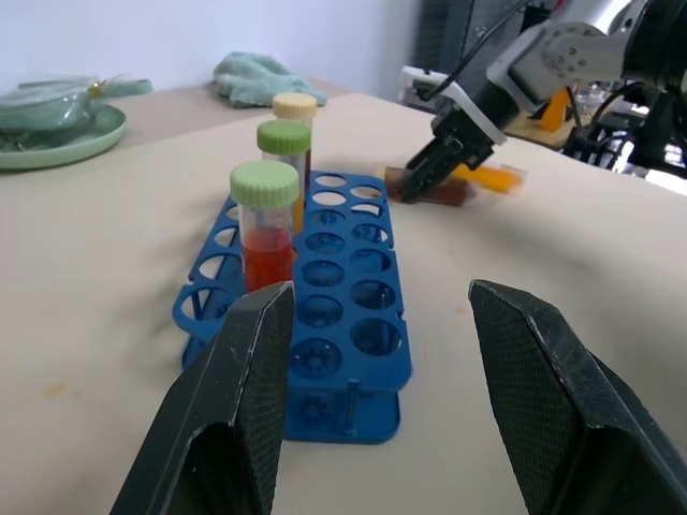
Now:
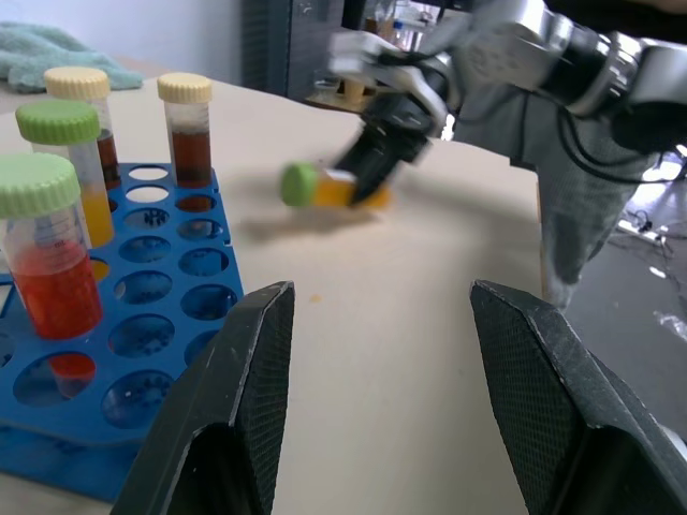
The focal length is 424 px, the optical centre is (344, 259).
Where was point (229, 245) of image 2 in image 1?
[392, 249]
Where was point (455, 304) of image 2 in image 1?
[607, 341]
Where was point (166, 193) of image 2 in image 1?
[344, 199]
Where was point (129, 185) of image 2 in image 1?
[315, 189]
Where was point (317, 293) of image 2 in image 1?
[463, 305]
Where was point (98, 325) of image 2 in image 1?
hidden
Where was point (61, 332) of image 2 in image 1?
hidden
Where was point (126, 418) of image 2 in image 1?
[301, 371]
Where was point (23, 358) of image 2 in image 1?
hidden
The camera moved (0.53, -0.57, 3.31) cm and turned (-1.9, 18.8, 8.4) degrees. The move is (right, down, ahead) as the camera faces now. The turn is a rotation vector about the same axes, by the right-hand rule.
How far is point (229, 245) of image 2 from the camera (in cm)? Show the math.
Match in image 1: (392, 249)
Lens distortion: small
Without the rotation = (392, 249) rotated by (1.9, -18.8, -8.4) degrees = (249, 238)
Disparity in x = 249 - 229 = 20 px
Pixels from centre = 249 - 344 = -95 px
Depth = (focal length · move right - pixels from centre · move ahead) / disparity = (424 · 0.53 - (-95) · 3.31) / 20 = (224.72 - (-314.45)) / 20 = 539.17 / 20 = 27.0 cm
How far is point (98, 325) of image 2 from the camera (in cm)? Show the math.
Match in image 1: hidden, so can't triangulate
Depth by eye ≈ 19.0 cm
